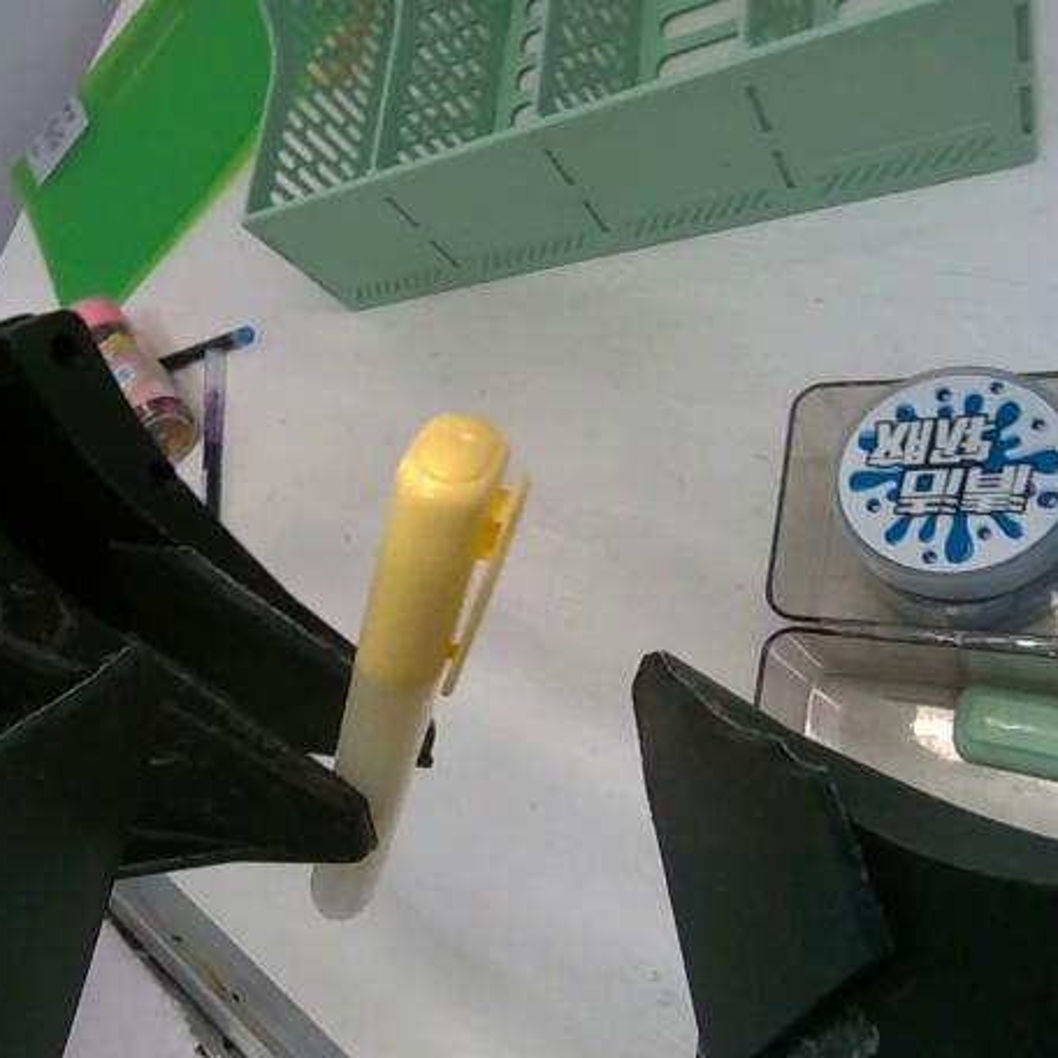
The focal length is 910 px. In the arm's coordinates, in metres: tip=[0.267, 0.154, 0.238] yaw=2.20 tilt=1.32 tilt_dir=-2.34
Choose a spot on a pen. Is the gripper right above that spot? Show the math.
Pen: pixel (451, 520)
Where the gripper would land: (396, 671)
Gap right in the image ≈ 0.025 m
Gap up in the image ≈ 0.013 m
Image right, in the arm's axes = (cos(yaw), sin(yaw)) = (cos(2.20), sin(2.20)) = (-0.589, 0.808)
Image up, in the arm's axes = (-sin(yaw), cos(yaw)) = (-0.808, -0.589)
Move = gap right × image right + gap up × image up = 0.025 × (-0.589, 0.808) + 0.013 × (-0.808, -0.589) = (-0.025, 0.013) m
Target = tip + move = (0.267, 0.154) + (-0.025, 0.013) = (0.242, 0.167) m
Length of the move = √((-0.025)² + 0.013²) = 0.028 m
Lined up (within 0.02 m)? 0.028 ≥ 0.02, so no
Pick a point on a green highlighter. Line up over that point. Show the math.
Green highlighter: pixel (1045, 736)
Where the gripper would land: (396, 671)
Gap right in the image ≈ 0.089 m
Gap up in the image ≈ 0.014 m (as if seen from straight overhead; perspective puts the point's pixel below the landing spot)
Image right, in the arm's axes = (cos(yaw), sin(yaw)) = (cos(2.20), sin(2.20)) = (-0.589, 0.808)
Image up, in the arm's axes = (-sin(yaw), cos(yaw)) = (-0.808, -0.589)
Move = gap right × image right + gap up × image up = 0.089 × (-0.589, 0.808) + 0.014 × (-0.808, -0.589) = (-0.064, 0.064) m
Target = tip + move = (0.267, 0.154) + (-0.064, 0.064) = (0.203, 0.218) m
Length of the move = √((-0.064)² + 0.064²) = 0.091 m
Already lined up (within 0.02 m)? 0.091 ≥ 0.02, so no
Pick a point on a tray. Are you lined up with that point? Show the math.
Tray: pixel (822, 581)
Where the gripper would land: (396, 671)
Gap right in the image ≈ 0.033 m
Gap up in the image ≈ 0.079 m
Image right, in the arm's axes = (cos(yaw), sin(yaw)) = (cos(2.20), sin(2.20)) = (-0.589, 0.808)
Image up, in the arm's axes = (-sin(yaw), cos(yaw)) = (-0.808, -0.589)
Move = gap right × image right + gap up × image up = 0.033 × (-0.589, 0.808) + 0.079 × (-0.808, -0.589) = (-0.083, -0.020) m
Target = tip + move = (0.267, 0.154) + (-0.083, -0.020) = (0.184, 0.134) m
Length of the move = √((-0.083)² + (-0.020)²) = 0.085 m
Lined up (within 0.02 m)? 0.085 ≥ 0.02, so no
